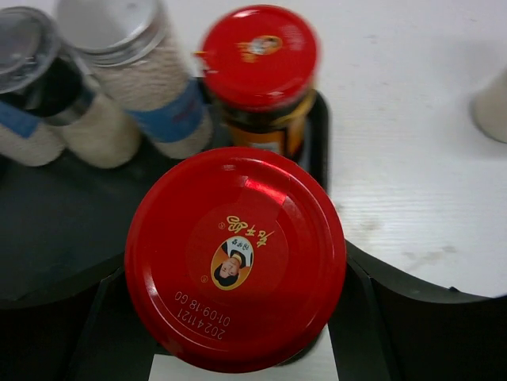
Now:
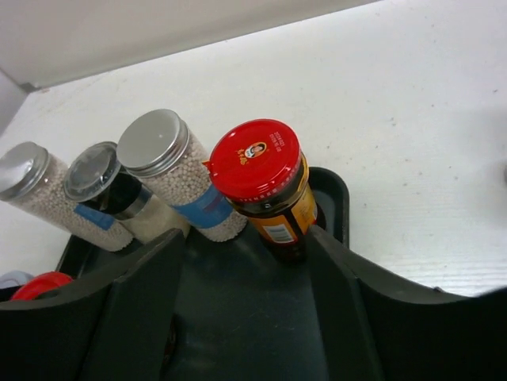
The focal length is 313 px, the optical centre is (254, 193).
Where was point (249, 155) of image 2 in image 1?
[259, 50]
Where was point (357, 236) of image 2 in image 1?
[334, 160]
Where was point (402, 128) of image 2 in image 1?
[383, 48]
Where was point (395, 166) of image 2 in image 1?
[374, 88]
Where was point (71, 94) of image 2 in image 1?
out of view
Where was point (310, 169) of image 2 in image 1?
hidden
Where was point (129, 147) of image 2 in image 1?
[78, 19]
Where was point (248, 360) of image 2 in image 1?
hidden
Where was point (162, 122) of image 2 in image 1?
out of view
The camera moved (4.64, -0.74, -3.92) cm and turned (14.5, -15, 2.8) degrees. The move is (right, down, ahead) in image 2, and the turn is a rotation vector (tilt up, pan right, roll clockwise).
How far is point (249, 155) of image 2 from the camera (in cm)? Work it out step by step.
Match in image 1: (259, 50)
Lens distortion: small
Corrected for the turn = (259, 50) rotated by (-14.5, 15, -2.8) degrees = (335, 133)
Disparity in x = 335 − 249 = 86 px
Pixels from centre = 335 − 254 = 81 px
Depth = (focal length × move right − pixels from centre × move ahead) ÷ disparity = (313 × 4.64 − 81 × (-3.92)) ÷ 86 = (1452.32 − (-317.52)) ÷ 86 = 1769.84 ÷ 86 = 20.6 cm
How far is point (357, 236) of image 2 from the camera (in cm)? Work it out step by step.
Match in image 1: (334, 160)
Lens distortion: small
Corrected for the turn = (334, 160) rotated by (-14.5, 15, -2.8) degrees = (431, 234)
Disparity in x = 431 − 357 = 74 px
Pixels from centre = 431 − 254 = 177 px
Depth = (focal length × move right − pixels from centre × move ahead) ÷ disparity = (313 × 4.64 − 177 × (-3.92)) ÷ 74 = (1452.32 − (-693.84)) ÷ 74 = 2146.16 ÷ 74 = 29.0 cm
